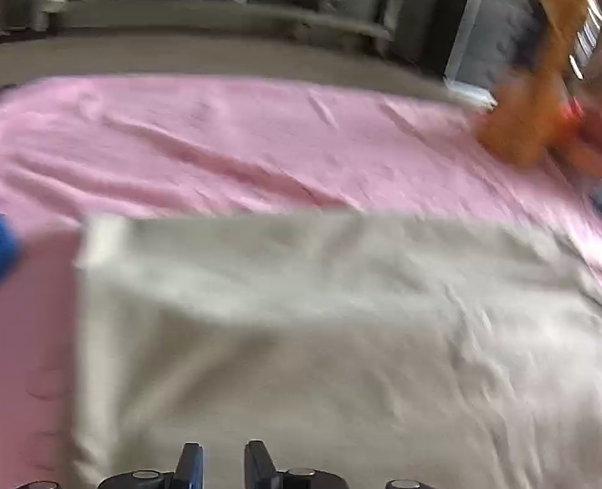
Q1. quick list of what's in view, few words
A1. beige cloth, pink cloth, gripper tips, blurry orange object, blue object at left edge

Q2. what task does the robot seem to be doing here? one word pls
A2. folding

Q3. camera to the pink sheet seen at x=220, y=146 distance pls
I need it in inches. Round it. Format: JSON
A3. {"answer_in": 16}

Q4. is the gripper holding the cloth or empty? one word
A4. empty

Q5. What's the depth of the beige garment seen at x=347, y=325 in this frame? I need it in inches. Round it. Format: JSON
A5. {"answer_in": 9}

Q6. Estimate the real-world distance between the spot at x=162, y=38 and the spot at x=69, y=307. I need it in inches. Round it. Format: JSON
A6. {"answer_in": 83}

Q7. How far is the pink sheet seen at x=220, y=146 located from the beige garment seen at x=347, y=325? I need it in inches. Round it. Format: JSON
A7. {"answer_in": 9}

